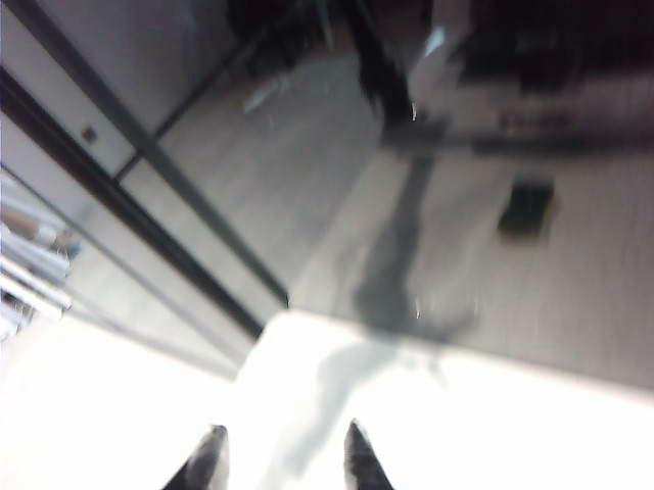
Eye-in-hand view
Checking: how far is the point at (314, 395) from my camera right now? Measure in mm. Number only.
740
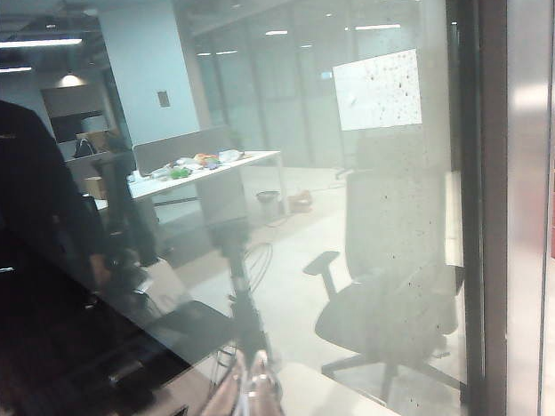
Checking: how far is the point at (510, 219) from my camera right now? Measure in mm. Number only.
675
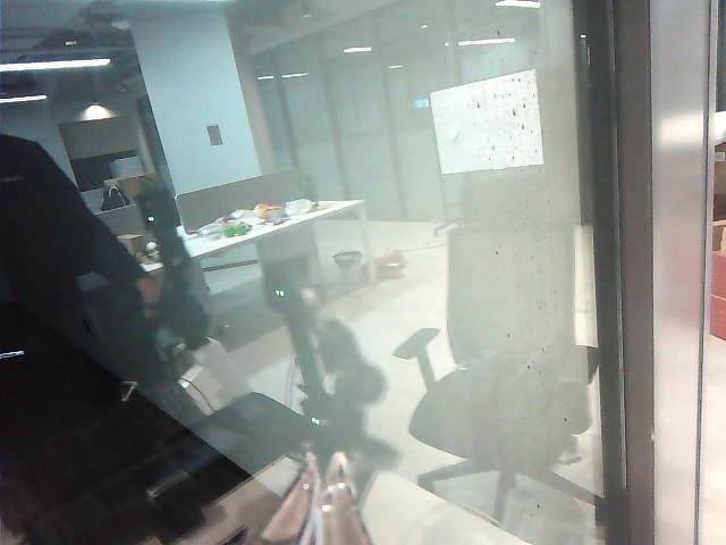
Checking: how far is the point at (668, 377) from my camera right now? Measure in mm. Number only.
764
